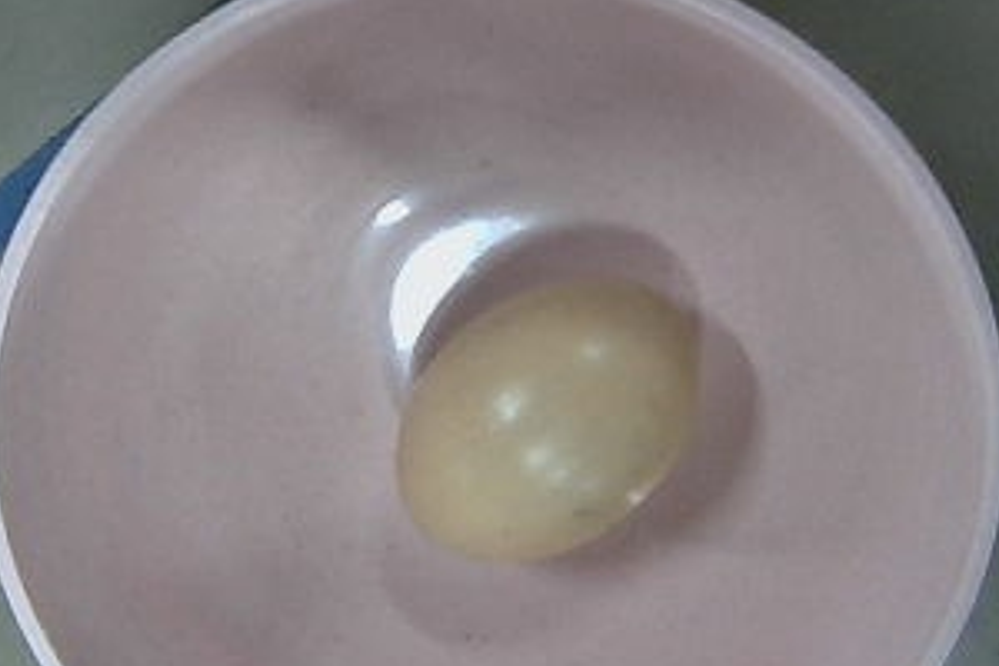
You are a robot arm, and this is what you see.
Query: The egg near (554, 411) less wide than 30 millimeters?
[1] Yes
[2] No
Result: [2] No
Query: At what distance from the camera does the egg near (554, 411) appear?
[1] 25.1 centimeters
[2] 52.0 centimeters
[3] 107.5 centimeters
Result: [1] 25.1 centimeters
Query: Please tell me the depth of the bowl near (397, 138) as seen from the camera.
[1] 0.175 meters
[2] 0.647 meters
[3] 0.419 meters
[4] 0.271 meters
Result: [4] 0.271 meters
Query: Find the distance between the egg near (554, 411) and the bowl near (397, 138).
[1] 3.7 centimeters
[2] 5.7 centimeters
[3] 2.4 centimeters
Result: [2] 5.7 centimeters
